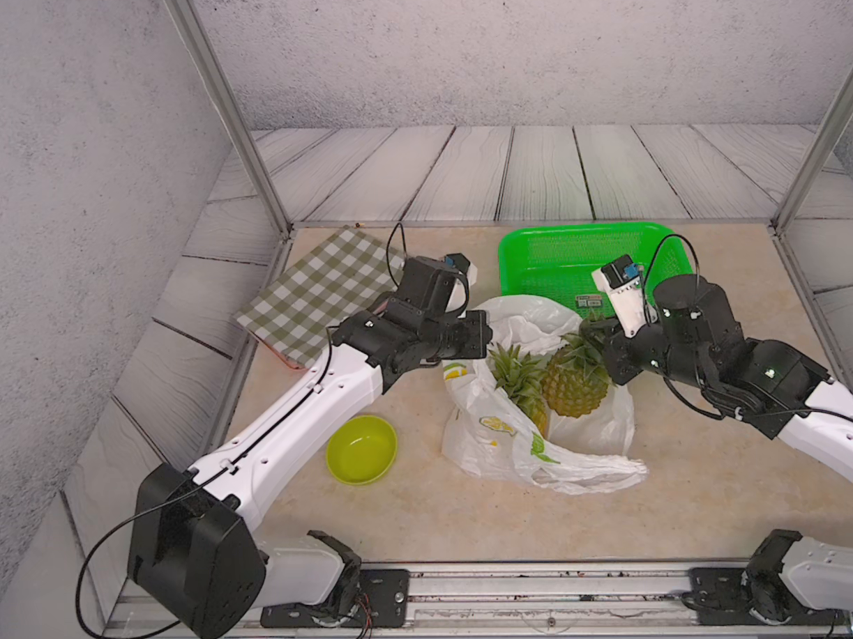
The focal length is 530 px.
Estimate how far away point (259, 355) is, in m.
1.02
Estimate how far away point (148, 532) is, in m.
0.42
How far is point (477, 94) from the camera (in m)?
1.03
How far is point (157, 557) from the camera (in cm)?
41.7
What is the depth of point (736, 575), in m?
0.76
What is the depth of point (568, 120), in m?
1.08
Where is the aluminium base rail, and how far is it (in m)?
(721, 595), 0.745 m
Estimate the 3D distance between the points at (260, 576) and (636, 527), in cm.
56.9
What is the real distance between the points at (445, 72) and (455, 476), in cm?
72.3
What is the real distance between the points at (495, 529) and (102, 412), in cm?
57.9
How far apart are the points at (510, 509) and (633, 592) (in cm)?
20.9
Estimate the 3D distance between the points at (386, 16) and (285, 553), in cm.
81.6
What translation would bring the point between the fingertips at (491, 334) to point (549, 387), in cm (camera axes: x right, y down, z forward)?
8.8, 7.6, -2.1
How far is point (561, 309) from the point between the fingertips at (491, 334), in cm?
13.6
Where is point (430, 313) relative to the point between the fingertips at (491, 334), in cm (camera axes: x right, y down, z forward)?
-6.8, -5.0, -17.7
